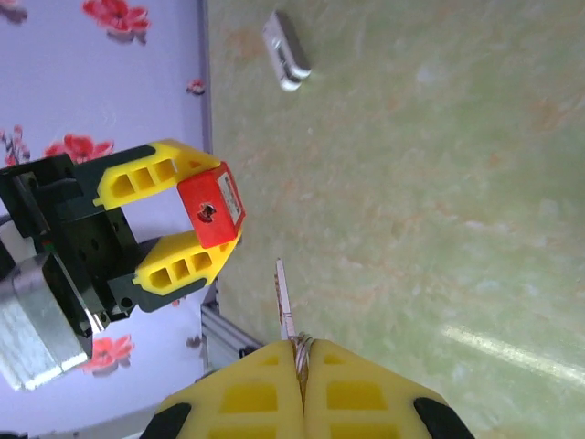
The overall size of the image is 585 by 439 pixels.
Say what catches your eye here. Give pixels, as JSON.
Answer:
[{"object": "key", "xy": [284, 298]}]

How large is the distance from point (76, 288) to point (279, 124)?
401mm

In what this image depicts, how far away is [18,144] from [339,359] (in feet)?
2.435

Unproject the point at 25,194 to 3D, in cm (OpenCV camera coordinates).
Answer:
(-13.2, -1.3, 17.2)

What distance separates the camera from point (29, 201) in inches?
6.84

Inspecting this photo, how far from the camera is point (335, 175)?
44.8cm

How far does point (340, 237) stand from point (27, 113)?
0.587 metres

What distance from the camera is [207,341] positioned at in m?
0.835

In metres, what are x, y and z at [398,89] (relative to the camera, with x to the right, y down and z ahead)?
(0.105, -0.134, 0.363)

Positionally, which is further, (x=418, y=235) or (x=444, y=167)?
(x=418, y=235)

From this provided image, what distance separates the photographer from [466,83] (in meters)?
0.308

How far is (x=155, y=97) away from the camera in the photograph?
73.9 cm

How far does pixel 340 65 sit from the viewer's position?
0.423 m

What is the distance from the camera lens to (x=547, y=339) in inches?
10.85

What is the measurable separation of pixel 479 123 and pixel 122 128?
65.4 cm

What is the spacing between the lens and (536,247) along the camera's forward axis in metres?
0.277

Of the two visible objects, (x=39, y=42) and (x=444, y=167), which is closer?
(x=444, y=167)

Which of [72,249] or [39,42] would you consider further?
[39,42]
